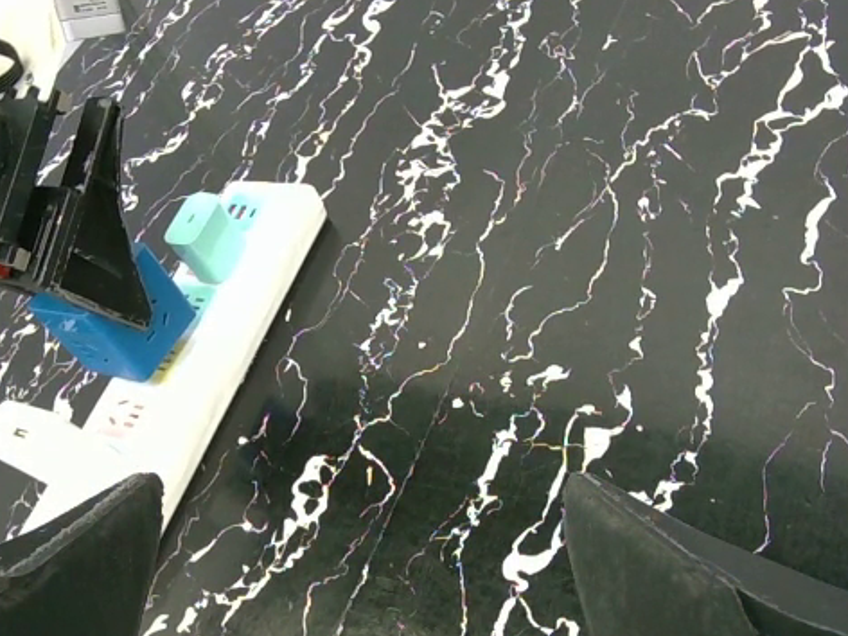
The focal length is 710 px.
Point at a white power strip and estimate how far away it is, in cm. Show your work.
Pixel: (148, 428)
Opposite edges: (29, 516), (313, 243)
Apparent size = sqrt((313 - 29)^2 + (516 - 243)^2) = 394 px
Real size ≈ 25.7 cm
Distance = focal length * real size / apparent size = 710 * 25.7 / 394 = 46.3 cm
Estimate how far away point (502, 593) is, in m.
0.34
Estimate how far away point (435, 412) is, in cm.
40.6
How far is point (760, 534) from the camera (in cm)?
31.9
